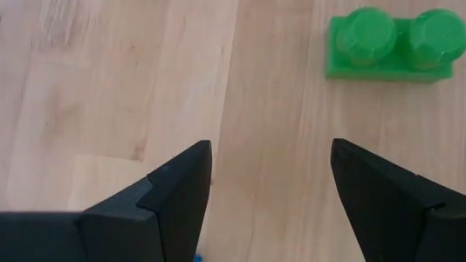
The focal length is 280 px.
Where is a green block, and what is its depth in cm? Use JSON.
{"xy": [384, 48], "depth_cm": 13.3}
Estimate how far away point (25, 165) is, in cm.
18.5
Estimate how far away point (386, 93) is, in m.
0.164
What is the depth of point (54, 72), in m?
0.190
